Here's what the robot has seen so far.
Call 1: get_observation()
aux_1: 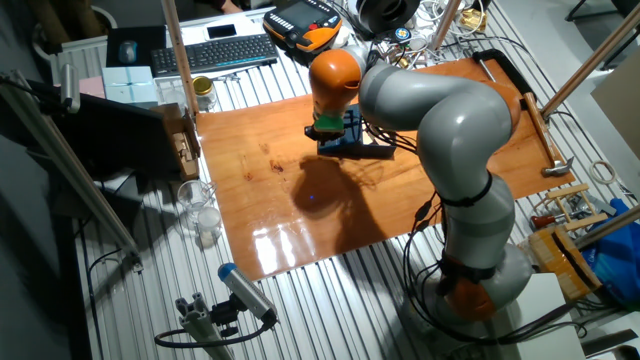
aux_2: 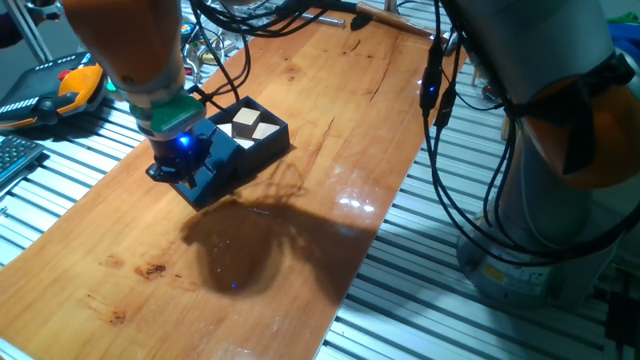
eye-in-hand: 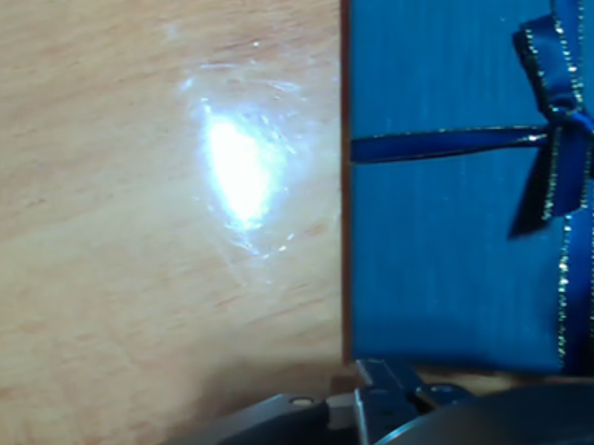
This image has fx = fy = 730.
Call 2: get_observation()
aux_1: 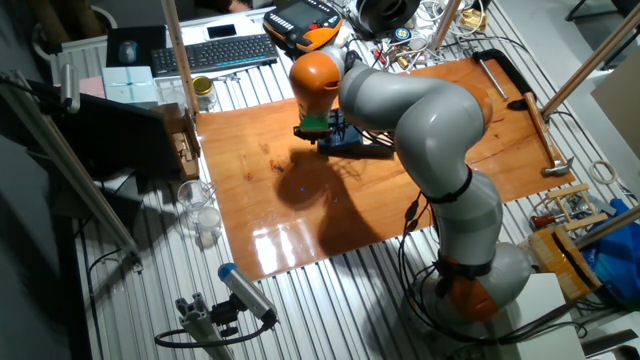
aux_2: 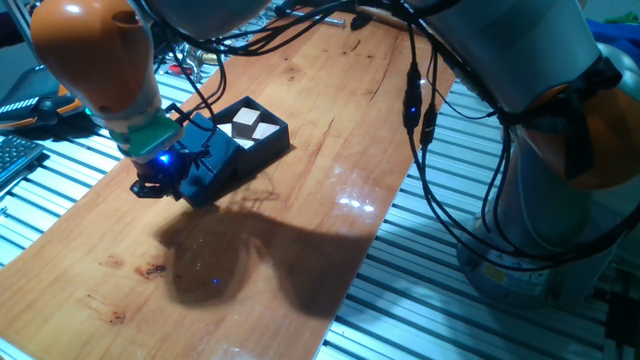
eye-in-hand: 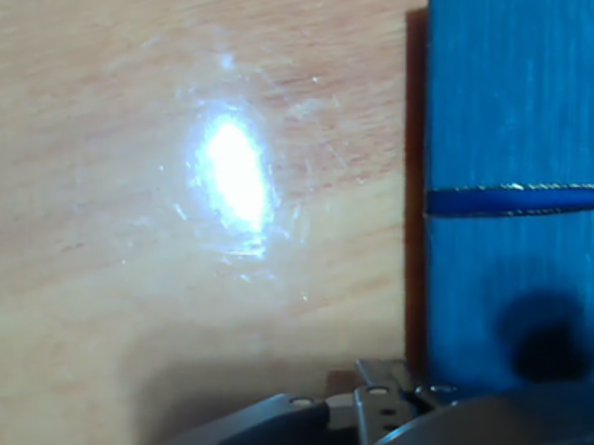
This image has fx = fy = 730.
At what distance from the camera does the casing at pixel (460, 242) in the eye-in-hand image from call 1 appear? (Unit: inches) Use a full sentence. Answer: The z-distance from the camera to the casing at pixel (460, 242) in the eye-in-hand image from call 1 is 9.6 inches.
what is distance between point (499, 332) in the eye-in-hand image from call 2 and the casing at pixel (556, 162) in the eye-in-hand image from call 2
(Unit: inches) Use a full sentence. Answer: The actual distance between point (499, 332) in the eye-in-hand image from call 2 and the casing at pixel (556, 162) in the eye-in-hand image from call 2 is close to 2.2 inches.
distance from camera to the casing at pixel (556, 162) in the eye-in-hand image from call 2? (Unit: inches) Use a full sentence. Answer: The distance from the camera to the casing at pixel (556, 162) in the eye-in-hand image from call 2 is 9.0 inches.
